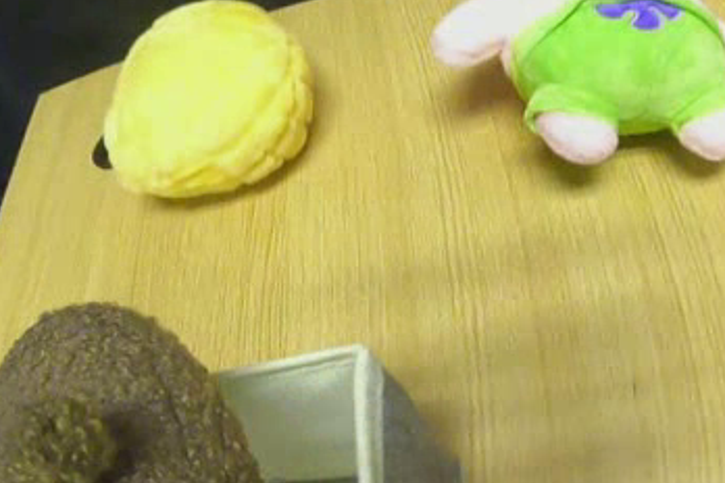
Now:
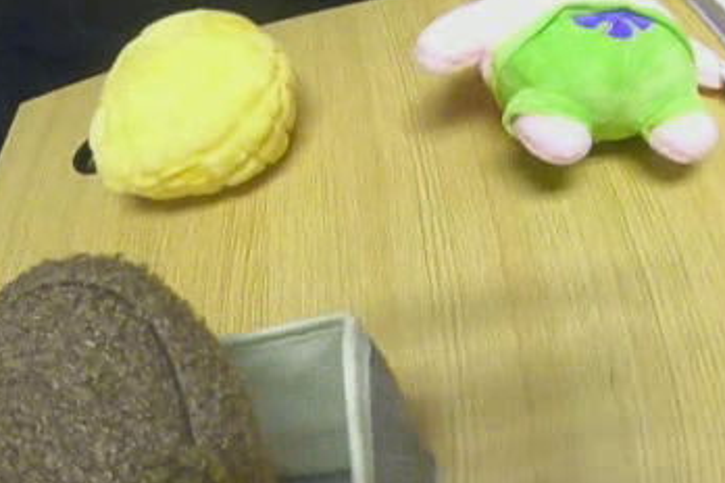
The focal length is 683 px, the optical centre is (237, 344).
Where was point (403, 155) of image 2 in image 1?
[425, 148]
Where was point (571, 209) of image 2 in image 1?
[598, 206]
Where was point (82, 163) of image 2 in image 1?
[100, 159]
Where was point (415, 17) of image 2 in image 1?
[436, 1]
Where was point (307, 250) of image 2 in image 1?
[328, 249]
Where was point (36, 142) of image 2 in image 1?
[56, 136]
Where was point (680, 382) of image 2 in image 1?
[704, 390]
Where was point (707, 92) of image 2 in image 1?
out of view
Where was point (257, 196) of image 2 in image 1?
[276, 193]
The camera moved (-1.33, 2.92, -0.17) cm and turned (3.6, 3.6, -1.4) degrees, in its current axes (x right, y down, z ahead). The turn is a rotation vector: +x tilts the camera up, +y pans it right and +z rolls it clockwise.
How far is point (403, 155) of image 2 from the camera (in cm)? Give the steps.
Match in image 1: (425, 148)
Lens distortion: too large to triangulate
Depth by eye ≈ 45.8 cm
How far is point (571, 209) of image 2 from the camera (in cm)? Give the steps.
Match in image 1: (598, 206)
Lens distortion: too large to triangulate
Depth by eye ≈ 38.5 cm
